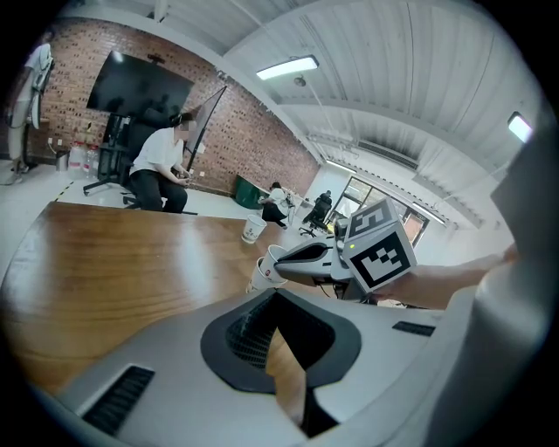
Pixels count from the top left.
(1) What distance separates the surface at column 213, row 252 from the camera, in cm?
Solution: 34.3 centimeters
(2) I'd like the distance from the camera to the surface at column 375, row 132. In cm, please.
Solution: 216.6 centimeters
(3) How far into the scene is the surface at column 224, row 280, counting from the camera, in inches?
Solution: 11.1 inches
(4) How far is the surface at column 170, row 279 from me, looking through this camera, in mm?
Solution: 206 millimeters
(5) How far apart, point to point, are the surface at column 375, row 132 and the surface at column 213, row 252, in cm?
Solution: 358.0 centimeters
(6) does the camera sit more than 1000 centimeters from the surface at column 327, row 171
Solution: no
